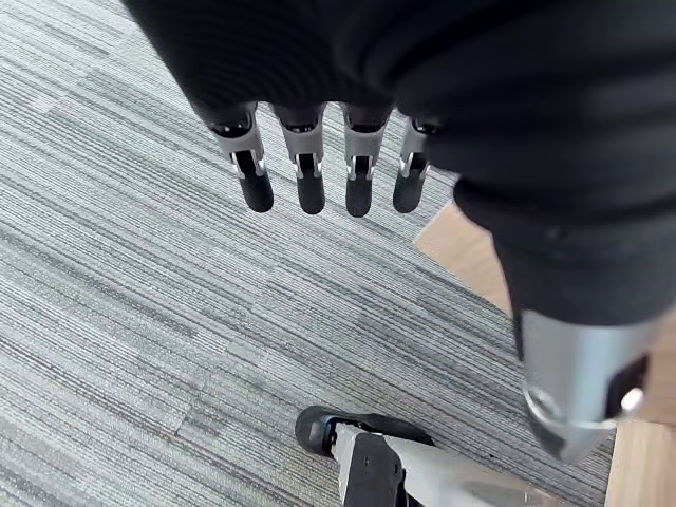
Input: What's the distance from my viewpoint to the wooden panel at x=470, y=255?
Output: 42.3 cm.
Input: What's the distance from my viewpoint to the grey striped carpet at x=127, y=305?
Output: 46.6 cm.
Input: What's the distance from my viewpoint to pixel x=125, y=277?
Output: 47.8 cm.
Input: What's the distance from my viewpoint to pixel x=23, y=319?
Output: 44.2 cm.
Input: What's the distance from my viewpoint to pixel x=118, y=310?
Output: 46.3 cm.
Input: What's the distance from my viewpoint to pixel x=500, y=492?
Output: 21.1 cm.
